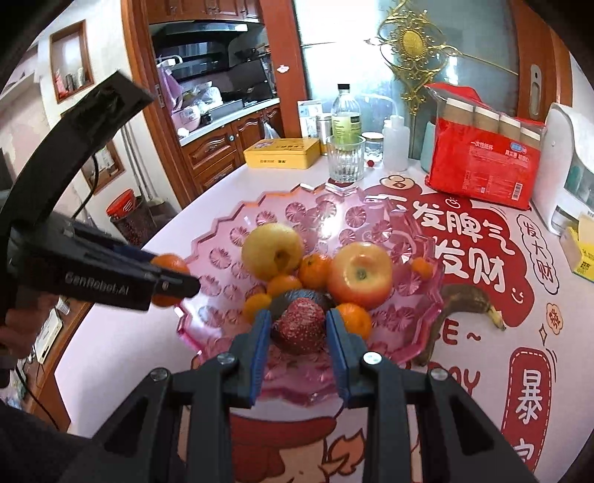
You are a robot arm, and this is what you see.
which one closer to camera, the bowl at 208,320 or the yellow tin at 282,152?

The bowl.

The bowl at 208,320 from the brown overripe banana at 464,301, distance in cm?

27.6cm.

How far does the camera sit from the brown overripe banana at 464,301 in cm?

20.2cm.

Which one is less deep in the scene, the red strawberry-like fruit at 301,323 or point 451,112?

The red strawberry-like fruit at 301,323.

